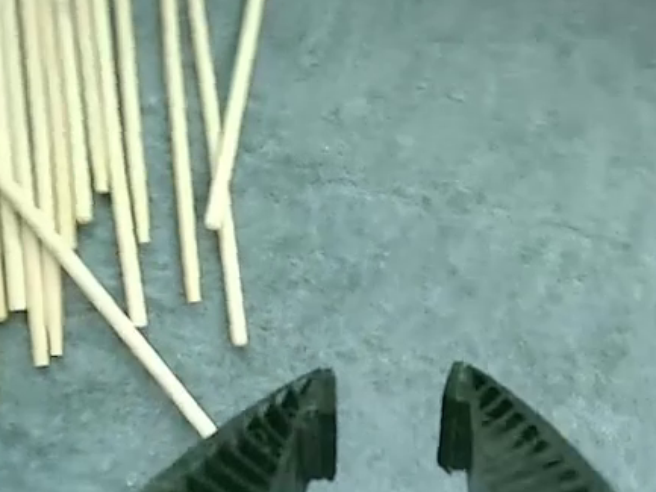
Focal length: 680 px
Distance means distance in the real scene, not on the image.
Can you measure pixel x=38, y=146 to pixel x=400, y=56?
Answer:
Straight line: 15.5 centimeters.
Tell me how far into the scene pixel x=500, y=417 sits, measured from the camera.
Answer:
Approximately 11.4 centimeters.
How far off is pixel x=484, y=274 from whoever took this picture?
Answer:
29.1 centimeters.
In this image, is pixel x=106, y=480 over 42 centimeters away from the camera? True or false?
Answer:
false
